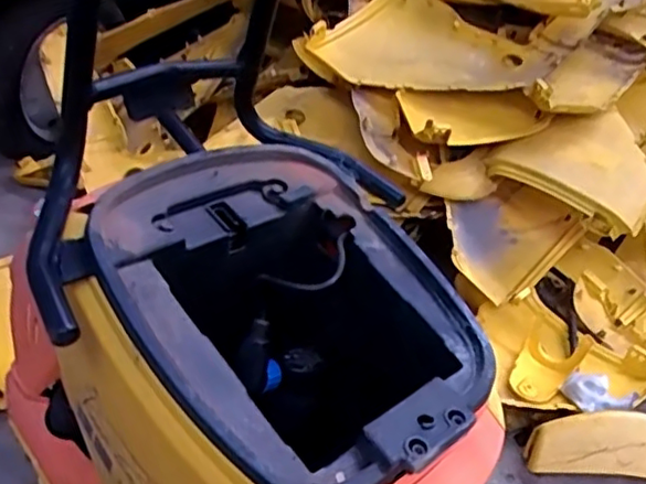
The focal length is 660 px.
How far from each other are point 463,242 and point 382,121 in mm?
312

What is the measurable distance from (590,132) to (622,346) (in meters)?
0.439

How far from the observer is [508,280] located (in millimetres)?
1305

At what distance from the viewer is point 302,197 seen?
592 millimetres

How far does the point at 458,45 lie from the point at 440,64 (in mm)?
65

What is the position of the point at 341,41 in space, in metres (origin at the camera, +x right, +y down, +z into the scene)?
(0.043, -0.459, 1.510)

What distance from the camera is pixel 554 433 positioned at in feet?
3.501

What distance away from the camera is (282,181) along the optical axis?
1.958 ft

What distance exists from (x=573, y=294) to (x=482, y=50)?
0.581 meters

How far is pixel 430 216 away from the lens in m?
1.369

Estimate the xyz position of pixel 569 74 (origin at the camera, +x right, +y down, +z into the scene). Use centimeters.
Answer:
(56.0, -38.2, 147.7)

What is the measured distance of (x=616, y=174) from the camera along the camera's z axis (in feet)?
4.089

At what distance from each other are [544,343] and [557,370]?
56mm

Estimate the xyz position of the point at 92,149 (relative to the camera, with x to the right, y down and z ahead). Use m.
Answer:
(-0.472, -0.190, 1.383)

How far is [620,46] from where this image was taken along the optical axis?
1612 millimetres

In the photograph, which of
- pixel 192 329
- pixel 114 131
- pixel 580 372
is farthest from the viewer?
pixel 114 131

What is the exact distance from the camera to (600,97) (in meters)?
1.407

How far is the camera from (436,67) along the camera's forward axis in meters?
1.463

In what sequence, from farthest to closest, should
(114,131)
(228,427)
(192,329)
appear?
1. (114,131)
2. (192,329)
3. (228,427)

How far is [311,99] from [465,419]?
1197 millimetres

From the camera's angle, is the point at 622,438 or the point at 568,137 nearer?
the point at 622,438

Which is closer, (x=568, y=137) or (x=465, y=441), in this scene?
(x=465, y=441)

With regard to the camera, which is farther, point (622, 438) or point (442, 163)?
point (442, 163)
